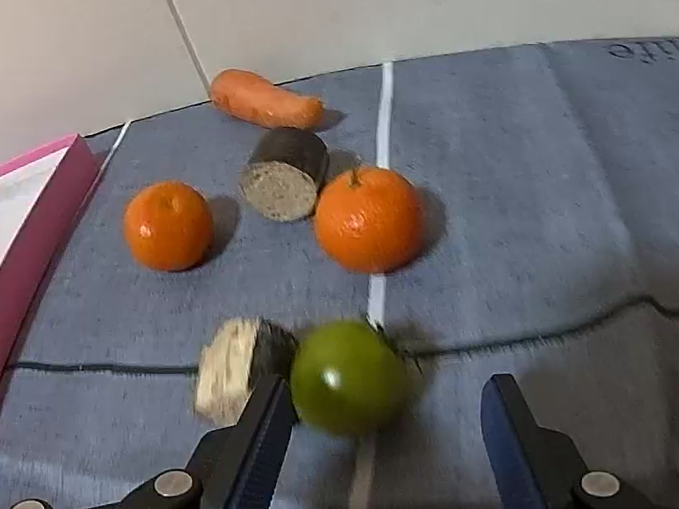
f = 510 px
- If the robot collected items in top-down order as shown in the photo, which of the green fruit located at (348, 376) or the carrot would be collected earlier?
A: the green fruit B: the carrot
- B
- If the image centre were the origin and the x-axis pointed left, would the pink tray located at (6, 269)'s x value be negative or positive?
A: negative B: positive
- B
